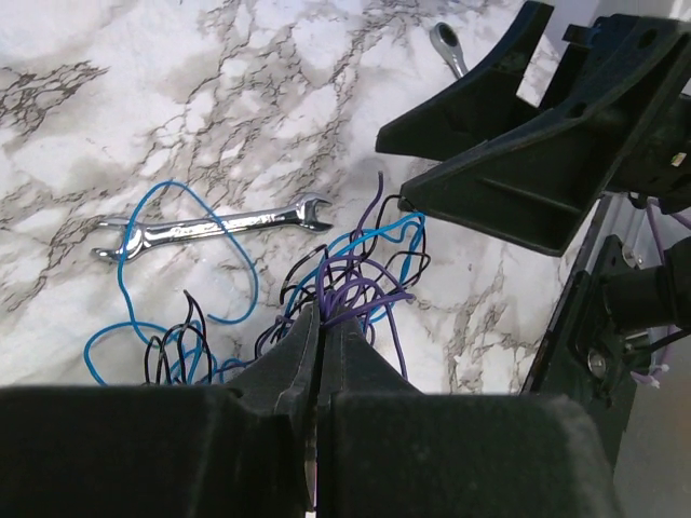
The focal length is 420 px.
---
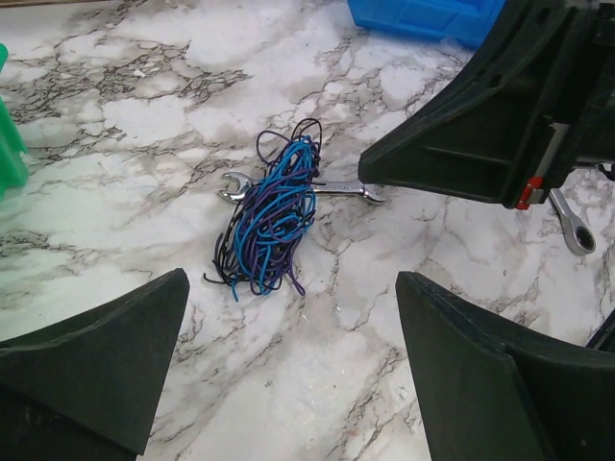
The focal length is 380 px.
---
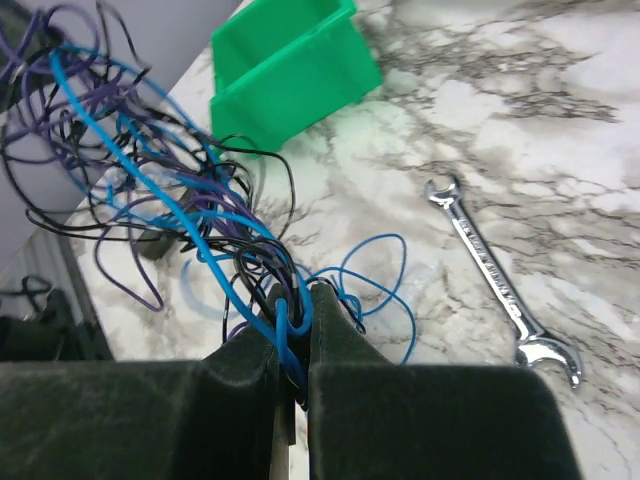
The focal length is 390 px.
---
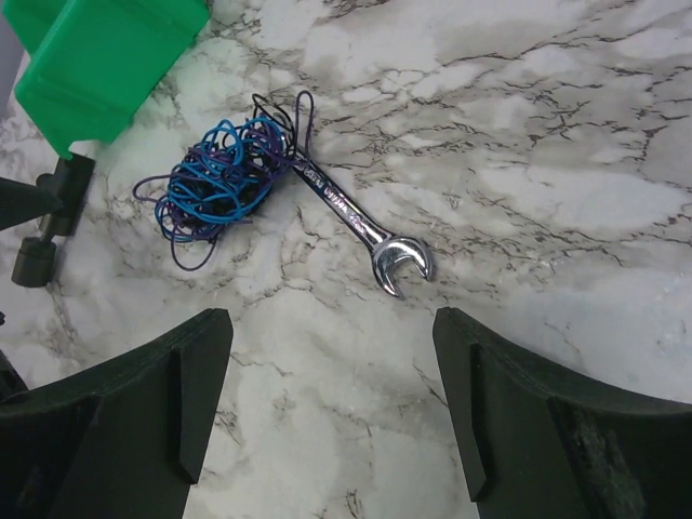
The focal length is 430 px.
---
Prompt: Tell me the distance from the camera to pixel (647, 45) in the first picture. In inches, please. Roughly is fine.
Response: ~6 inches

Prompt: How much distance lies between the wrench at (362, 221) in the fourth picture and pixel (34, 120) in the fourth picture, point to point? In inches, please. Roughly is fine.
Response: ~11 inches

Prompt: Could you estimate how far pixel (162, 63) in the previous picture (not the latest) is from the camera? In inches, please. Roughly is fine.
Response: ~24 inches

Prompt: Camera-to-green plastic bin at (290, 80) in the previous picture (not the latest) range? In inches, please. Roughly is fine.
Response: ~13 inches

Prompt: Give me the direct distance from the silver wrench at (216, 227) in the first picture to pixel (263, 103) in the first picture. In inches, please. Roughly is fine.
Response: ~4 inches

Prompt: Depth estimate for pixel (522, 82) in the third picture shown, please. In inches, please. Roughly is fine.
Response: ~11 inches

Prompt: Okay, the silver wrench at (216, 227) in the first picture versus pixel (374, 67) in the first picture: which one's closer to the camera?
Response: The silver wrench at (216, 227) in the first picture

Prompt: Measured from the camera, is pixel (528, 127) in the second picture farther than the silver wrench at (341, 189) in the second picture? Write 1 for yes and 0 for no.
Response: 0

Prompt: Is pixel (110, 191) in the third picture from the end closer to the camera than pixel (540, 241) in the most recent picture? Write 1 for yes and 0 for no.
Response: 0

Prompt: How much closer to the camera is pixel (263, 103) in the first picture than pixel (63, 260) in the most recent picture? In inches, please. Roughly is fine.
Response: 4 inches

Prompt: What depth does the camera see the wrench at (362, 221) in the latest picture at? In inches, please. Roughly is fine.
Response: ~9 inches

